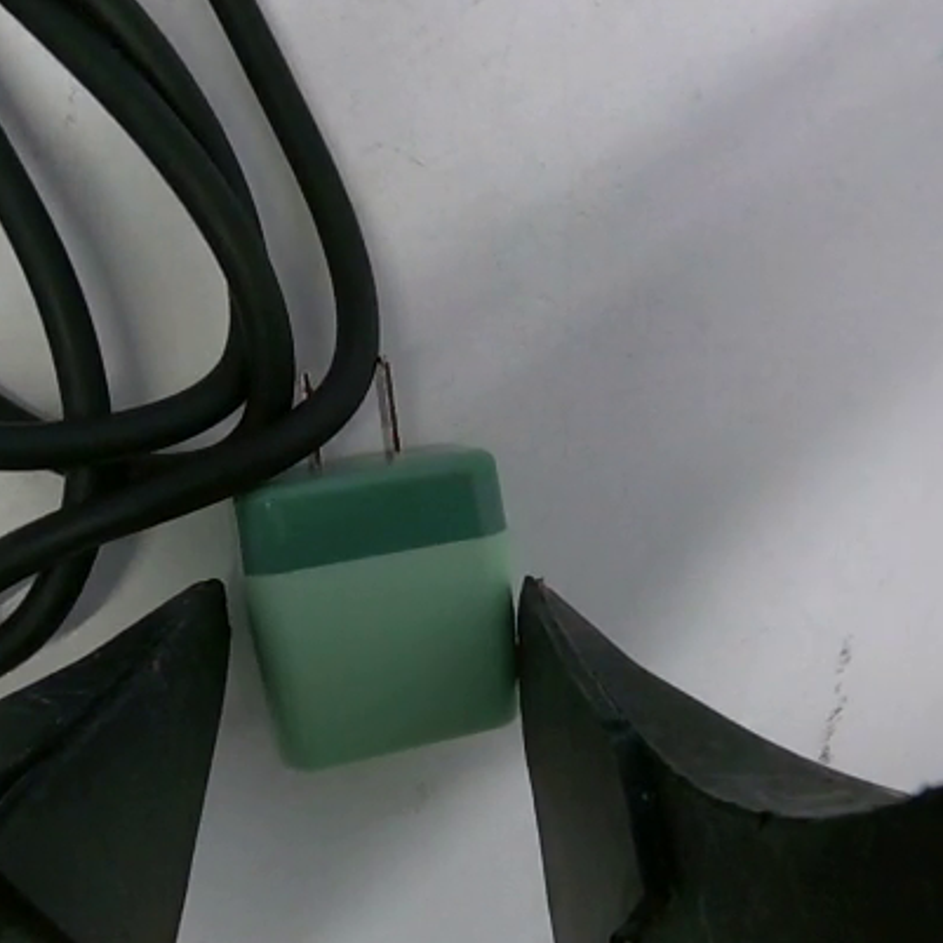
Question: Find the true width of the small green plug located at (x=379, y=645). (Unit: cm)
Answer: 4.0 cm

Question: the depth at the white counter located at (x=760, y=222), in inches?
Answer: 7.0 in

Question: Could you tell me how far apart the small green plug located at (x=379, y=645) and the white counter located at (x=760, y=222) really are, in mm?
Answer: 112 mm

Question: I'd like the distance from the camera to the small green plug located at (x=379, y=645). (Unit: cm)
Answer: 13.9 cm

